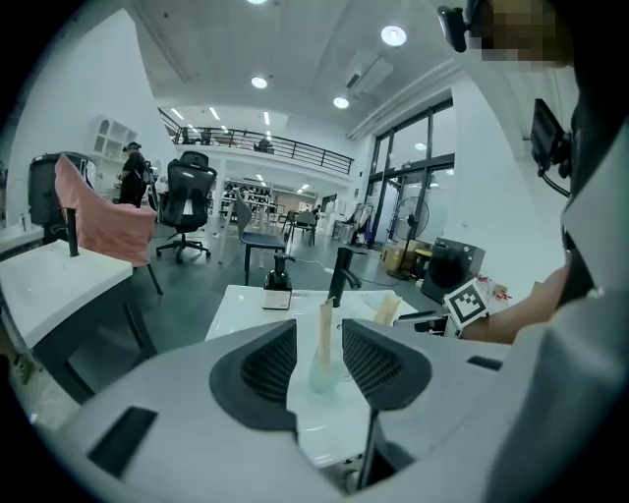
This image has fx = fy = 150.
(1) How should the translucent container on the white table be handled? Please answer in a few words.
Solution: Grip gently and keep it steady.
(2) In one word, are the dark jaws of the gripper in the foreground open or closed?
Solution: Open
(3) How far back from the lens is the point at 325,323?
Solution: ~0.26 meters
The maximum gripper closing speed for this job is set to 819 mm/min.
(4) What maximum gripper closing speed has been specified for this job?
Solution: The specified maximum gripper closing speed is 819 mm/min.
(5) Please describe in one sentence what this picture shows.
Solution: The picture shows a dark-jawed gripper over a white table holding several small objects, inside a spacious room with chairs, large windows and an upper level with railings.
